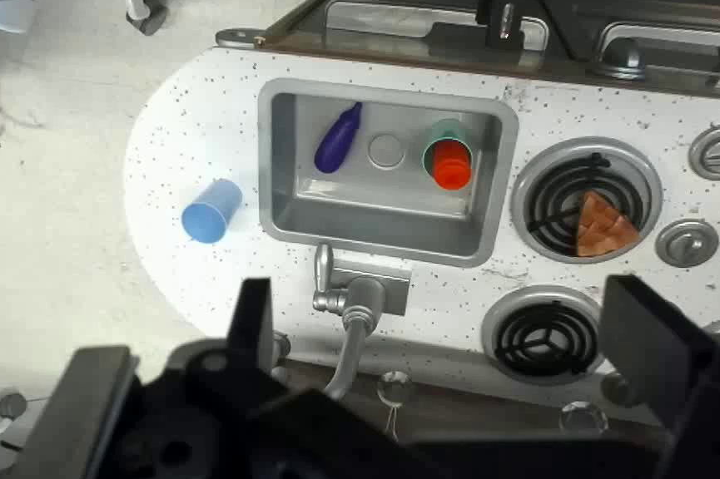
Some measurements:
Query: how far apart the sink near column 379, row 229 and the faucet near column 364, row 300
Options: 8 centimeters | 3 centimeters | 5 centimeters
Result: 8 centimeters
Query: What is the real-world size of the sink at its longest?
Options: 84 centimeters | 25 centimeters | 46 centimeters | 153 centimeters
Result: 25 centimeters
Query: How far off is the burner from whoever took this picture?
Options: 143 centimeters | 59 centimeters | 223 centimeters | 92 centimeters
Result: 59 centimeters
